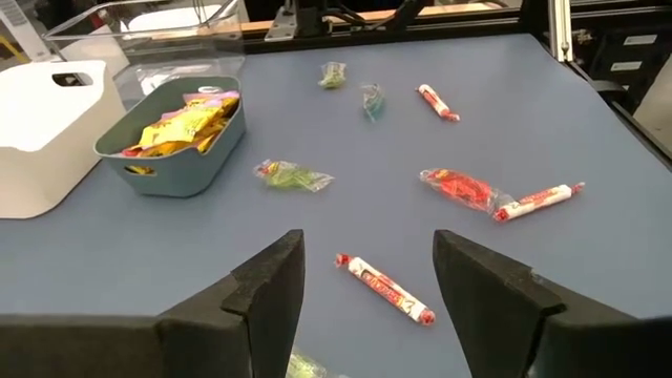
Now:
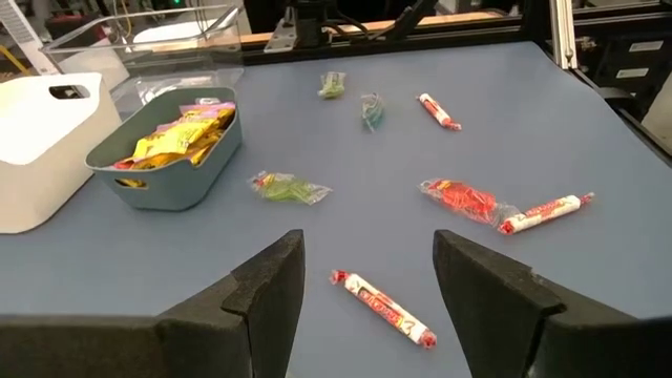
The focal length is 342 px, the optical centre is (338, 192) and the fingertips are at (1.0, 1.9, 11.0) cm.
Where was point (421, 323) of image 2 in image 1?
[421, 303]
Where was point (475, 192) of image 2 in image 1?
[472, 181]
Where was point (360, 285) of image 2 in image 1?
[363, 267]
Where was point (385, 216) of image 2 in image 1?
[386, 204]
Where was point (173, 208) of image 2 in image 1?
[180, 195]
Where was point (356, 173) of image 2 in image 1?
[357, 162]
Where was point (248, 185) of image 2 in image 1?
[253, 173]
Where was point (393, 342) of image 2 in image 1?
[394, 320]
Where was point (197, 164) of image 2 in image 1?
[204, 152]
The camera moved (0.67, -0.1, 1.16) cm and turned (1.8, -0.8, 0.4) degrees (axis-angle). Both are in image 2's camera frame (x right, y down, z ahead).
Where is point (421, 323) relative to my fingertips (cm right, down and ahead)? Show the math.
Same point in image 1: (421, 303)
Lens distortion: small
Corrected for the turn = (421, 303) rotated by (-1.8, 0.8, -0.4) degrees = (428, 315)
Disparity in y = 315 − 323 = -8 px, too small to triangulate
Depth ≈ 20.9 cm
Right of the camera = (x − centre x) × depth / focal length = (421 − 338) × 20.9 / 342 = 5.1 cm
Down from the camera = (y − centre y) × depth / focal length = (323 − 192) × 20.9 / 342 = 8.0 cm
Offset = (right, down, depth) − fingertips = (5.1, 8.0, 20.9) − (1.0, 1.9, 11.0) = (4.1, 6.1, 9.9) cm
Between the fingers? no
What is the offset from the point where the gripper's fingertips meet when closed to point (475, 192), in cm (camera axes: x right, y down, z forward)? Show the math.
Same point in image 1: (472, 181)
Lens distortion: small
Corrected for the turn = (472, 181) rotated by (-1.8, 0.8, -0.4) degrees = (477, 191)
Disparity in x = 477 − 475 = 2 px, too small to triangulate
Depth ≈ 29.2 cm
Right of the camera = (x − centre x) × depth / focal length = (475 − 338) × 29.2 / 342 = 11.7 cm
Down from the camera = (y − centre y) × depth / focal length = (192 − 192) × 29.2 / 342 = 0.0 cm
Offset = (right, down, depth) − fingertips = (11.7, 0.0, 29.2) − (1.0, 1.9, 11.0) = (10.7, -1.9, 18.2) cm
Between the fingers? no
